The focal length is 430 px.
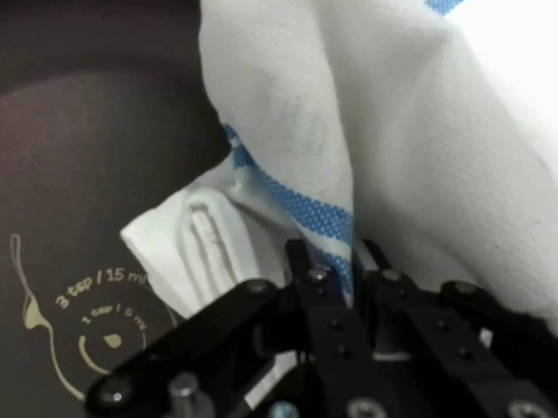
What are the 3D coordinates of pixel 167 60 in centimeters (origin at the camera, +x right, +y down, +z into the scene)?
(-4.8, -6.4, 18.2)

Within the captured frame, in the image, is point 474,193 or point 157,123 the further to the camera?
point 157,123

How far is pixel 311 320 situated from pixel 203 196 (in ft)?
0.296

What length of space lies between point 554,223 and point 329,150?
0.216ft

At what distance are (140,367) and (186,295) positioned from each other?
92 millimetres

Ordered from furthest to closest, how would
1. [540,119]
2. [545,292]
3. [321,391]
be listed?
[540,119] > [545,292] > [321,391]

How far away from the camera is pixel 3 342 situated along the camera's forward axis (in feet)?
0.593

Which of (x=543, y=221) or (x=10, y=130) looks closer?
(x=543, y=221)

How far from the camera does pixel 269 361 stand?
12.5 cm

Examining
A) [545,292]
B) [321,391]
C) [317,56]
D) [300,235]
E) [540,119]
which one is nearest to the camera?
[321,391]

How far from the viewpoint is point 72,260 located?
182mm

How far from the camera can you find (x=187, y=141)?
0.185 meters

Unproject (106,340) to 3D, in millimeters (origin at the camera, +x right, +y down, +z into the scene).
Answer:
(-76, 58, 183)

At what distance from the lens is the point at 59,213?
0.595ft

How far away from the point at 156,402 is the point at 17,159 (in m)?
0.144

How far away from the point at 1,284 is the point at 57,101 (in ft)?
0.276

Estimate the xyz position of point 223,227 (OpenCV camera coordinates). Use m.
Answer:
(-0.023, 0.008, 0.176)

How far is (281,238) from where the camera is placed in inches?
7.03

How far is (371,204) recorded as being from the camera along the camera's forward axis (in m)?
0.155

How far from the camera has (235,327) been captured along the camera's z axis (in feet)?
0.342

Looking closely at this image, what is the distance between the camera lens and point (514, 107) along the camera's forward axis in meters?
0.197

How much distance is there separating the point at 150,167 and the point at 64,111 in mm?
44
